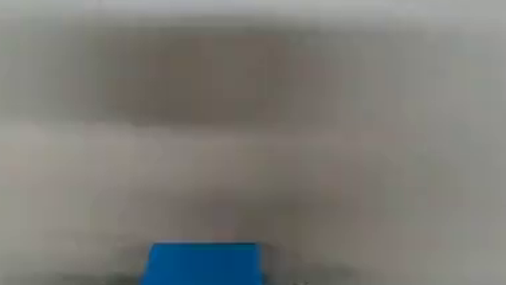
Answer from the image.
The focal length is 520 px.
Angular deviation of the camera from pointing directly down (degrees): 17
